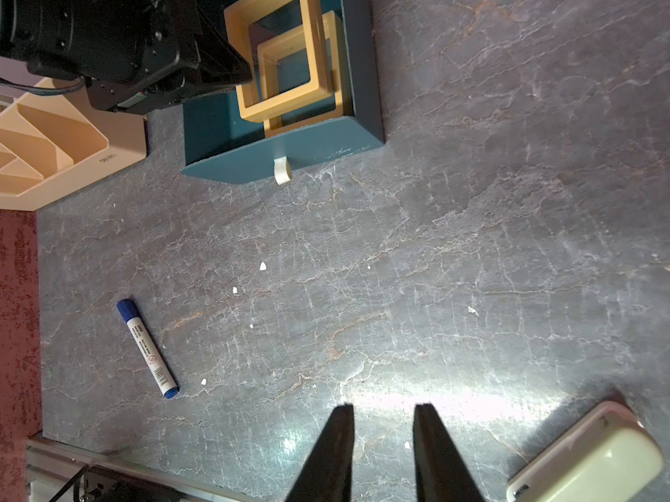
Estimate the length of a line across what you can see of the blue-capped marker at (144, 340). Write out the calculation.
Real size ≈ 14.4 cm
Opposite edges: (123, 299), (173, 396)
Size in pixels = √((173 - 123)² + (396 - 299)²) = 109 px
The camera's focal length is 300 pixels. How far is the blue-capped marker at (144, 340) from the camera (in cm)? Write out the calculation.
Depth = focal length · real size / size in pixels = 300 · 14.4 / 109 = 39.6 cm
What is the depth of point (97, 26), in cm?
16.0
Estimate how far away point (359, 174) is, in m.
0.284
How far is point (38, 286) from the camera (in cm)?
56.7
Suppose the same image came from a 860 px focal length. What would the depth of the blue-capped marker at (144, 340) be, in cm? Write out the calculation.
Depth = focal length · real size / size in pixels = 860 · 14.4 / 109 = 113.6 cm
